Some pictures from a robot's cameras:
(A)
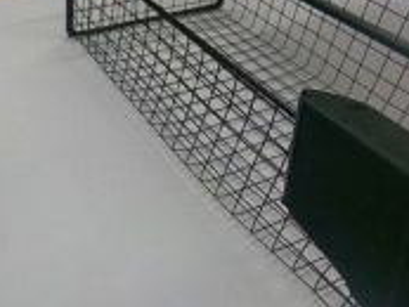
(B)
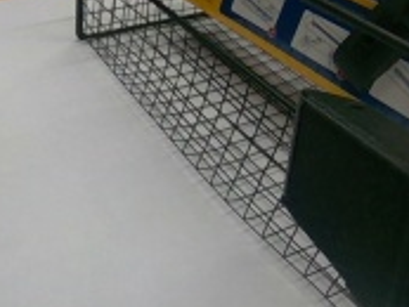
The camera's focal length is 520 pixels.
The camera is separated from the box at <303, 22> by 29.9 centimetres.
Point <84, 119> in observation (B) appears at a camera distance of 31.5 centimetres.
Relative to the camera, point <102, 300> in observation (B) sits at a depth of 22.2 centimetres.
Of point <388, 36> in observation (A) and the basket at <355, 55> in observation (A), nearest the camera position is point <388, 36> in observation (A).
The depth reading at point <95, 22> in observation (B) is 40.6 centimetres.
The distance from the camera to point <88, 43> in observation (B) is 38.6 centimetres.
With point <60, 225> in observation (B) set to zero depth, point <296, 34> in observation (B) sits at 5.6 centimetres.
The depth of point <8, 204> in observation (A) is 25.0 centimetres.
